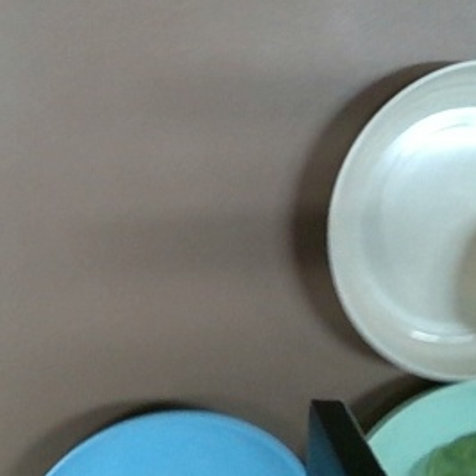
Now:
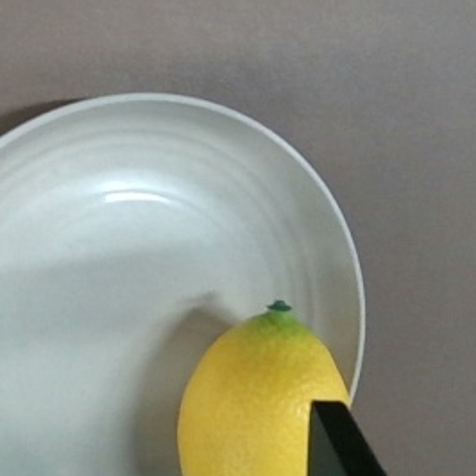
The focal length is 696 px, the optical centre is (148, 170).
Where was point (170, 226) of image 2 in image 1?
out of view
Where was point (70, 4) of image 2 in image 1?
[449, 2]
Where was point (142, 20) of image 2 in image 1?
out of view
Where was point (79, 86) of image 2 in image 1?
[449, 54]
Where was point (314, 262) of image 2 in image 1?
out of view
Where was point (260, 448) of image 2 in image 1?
out of view
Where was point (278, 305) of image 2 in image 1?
out of view
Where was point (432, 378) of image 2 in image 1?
out of view
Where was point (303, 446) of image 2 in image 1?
out of view
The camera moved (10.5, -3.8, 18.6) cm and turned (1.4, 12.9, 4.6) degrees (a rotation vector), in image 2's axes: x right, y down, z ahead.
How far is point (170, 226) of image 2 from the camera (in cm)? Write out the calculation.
Match in image 1: out of view, so can't triangulate
Depth ~ 27.8 cm
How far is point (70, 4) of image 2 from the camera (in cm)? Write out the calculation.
Match in image 1: (449, 2)
Lens distortion: small
Without the rotation = (449, 2) rotated by (-1.4, -12.9, -4.6) degrees = (263, 14)
Shift in x = 263 - 70 = 193 px
Pixels from centre = 263 - 148 = 115 px
Depth = (focal length * move right - pixels from centre * move ahead) / shift = (696 * 10.5 - 115 * 18.6) / 193 = (7308 - 2139) / 193 = 5169 / 193 = 26.8 cm
